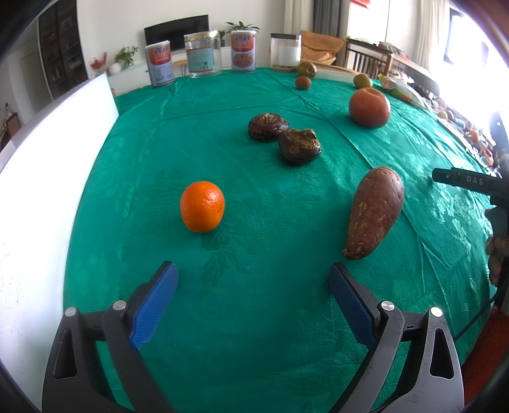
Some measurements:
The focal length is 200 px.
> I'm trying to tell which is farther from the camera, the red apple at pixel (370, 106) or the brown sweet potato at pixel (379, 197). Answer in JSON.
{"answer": "red apple"}
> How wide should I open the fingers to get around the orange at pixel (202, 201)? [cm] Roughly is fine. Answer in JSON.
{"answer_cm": 3}
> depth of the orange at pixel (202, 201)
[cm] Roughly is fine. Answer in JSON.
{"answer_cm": 12}
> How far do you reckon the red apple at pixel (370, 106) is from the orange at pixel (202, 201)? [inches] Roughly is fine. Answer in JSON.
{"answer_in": 10}
